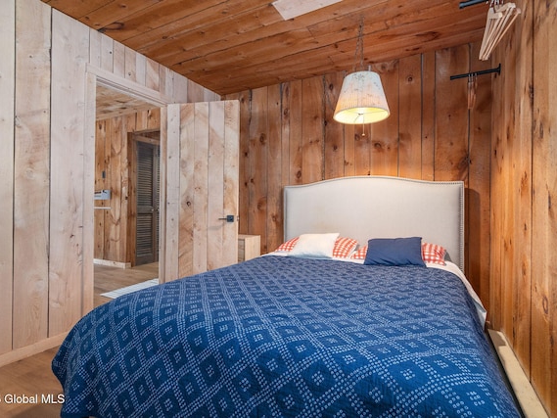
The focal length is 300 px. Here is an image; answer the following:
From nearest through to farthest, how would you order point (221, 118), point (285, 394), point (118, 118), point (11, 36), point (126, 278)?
1. point (285, 394)
2. point (11, 36)
3. point (221, 118)
4. point (126, 278)
5. point (118, 118)

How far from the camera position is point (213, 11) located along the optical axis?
2228 millimetres

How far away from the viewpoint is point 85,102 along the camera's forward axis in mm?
2431

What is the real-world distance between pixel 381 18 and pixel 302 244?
1876 mm

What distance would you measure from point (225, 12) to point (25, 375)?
2779mm

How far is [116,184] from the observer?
16.9 feet

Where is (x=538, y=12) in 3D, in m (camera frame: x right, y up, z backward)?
(1.26, 0.95, -1.46)

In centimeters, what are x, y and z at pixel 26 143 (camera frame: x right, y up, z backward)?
(-175, 46, -210)

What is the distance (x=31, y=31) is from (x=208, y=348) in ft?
8.22

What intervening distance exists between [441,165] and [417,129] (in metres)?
0.40

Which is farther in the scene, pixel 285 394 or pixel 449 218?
pixel 449 218

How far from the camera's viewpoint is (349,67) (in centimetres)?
304

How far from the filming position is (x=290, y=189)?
3278mm

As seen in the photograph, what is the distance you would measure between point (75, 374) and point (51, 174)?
5.31 feet

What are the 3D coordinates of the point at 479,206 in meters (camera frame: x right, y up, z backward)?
(1.73, 0.03, -2.61)

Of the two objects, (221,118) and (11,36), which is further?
(221,118)

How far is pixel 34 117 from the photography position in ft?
7.00

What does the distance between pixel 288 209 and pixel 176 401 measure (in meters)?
2.38

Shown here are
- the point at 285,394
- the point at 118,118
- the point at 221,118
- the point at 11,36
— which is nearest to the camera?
the point at 285,394

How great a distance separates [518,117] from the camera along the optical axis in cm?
179

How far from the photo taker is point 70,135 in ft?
7.70

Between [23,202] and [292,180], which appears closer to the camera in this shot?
[23,202]

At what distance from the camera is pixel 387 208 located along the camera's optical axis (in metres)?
2.78
